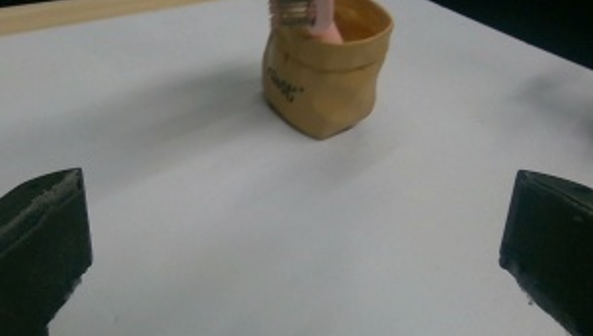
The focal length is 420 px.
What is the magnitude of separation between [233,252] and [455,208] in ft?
0.497

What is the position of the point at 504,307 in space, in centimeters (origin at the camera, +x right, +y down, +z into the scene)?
(10.7, 7.2, 23.1)

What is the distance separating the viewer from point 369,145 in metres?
0.311

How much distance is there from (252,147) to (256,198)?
0.045 m

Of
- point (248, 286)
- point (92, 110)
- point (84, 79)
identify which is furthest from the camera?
point (84, 79)

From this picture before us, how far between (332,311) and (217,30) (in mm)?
288

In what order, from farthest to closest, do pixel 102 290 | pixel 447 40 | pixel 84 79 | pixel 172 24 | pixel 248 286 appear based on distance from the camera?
1. pixel 447 40
2. pixel 172 24
3. pixel 84 79
4. pixel 248 286
5. pixel 102 290

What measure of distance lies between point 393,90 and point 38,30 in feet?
1.003

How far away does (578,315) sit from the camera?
7.8 centimetres

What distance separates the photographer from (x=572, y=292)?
79 mm

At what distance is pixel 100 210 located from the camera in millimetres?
209

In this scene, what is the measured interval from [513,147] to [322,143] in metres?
0.169

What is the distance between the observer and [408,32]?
0.501 meters

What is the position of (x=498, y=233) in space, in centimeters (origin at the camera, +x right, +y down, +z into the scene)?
(12.3, 4.0, 27.3)

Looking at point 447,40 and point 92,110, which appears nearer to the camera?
point 92,110

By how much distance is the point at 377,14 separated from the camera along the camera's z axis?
0.968 feet

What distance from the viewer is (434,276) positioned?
23.4cm

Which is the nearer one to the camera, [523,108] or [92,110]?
[92,110]

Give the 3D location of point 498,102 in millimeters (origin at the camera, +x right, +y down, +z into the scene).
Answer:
(189, -62, 415)

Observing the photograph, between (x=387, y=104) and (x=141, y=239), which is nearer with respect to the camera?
(x=141, y=239)

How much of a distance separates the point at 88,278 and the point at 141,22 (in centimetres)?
26.6

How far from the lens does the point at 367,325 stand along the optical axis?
201 mm

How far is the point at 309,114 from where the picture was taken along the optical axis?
0.286m
